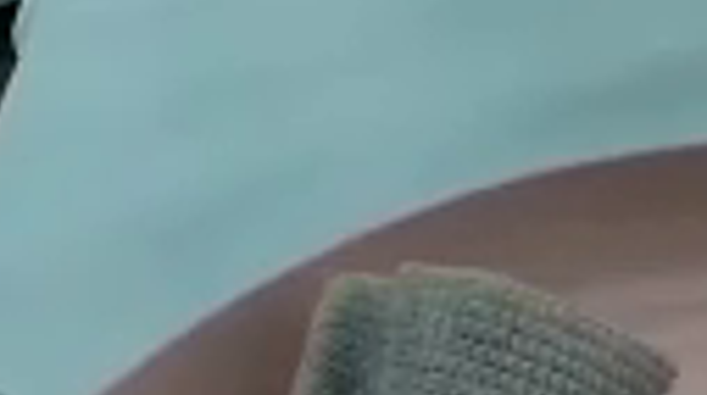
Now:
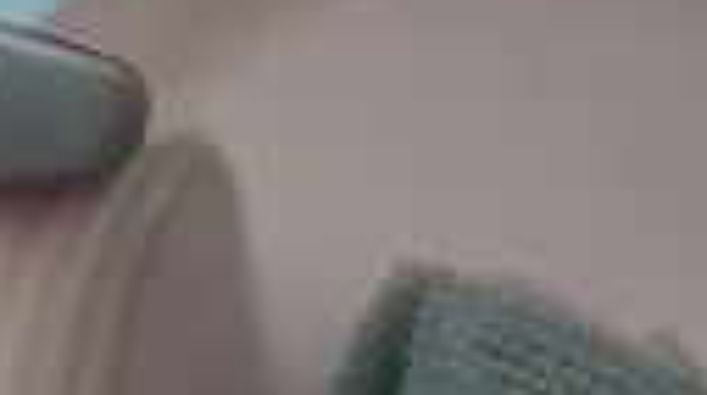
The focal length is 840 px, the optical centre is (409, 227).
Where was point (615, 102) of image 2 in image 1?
out of view
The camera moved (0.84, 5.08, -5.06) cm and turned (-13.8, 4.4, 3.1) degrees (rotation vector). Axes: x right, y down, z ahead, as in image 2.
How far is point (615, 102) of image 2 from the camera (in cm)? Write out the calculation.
Match in image 1: out of view, so can't triangulate
Estimated depth ≈ 17.7 cm
